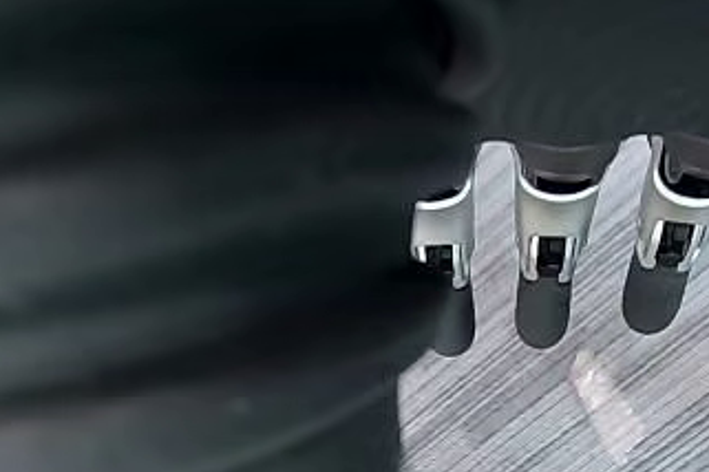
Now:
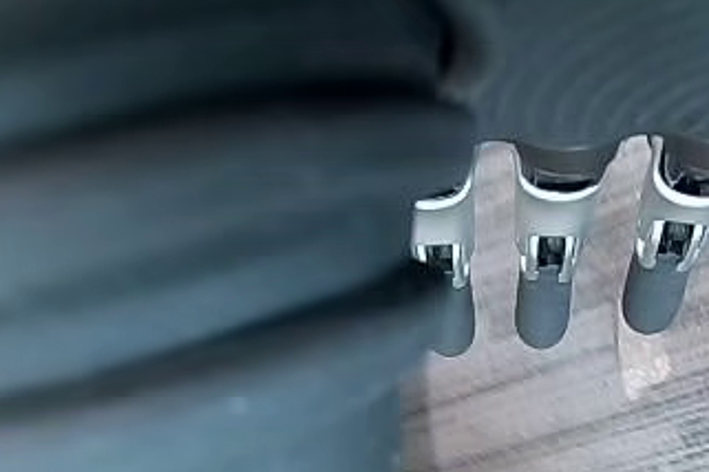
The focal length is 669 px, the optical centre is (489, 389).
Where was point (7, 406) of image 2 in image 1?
on the gripper
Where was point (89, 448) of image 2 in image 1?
on the gripper
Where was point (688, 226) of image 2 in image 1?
on the gripper
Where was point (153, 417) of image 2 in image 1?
on the gripper
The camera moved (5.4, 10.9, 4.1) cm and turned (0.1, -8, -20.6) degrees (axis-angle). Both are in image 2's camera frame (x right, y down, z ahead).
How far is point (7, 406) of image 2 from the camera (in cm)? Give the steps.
Match in image 1: it moves with the camera, so can't triangulate
Estimated depth: about 5.2 cm
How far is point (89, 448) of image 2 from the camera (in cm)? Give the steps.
Match in image 1: it moves with the camera, so can't triangulate
Estimated depth: about 5.3 cm
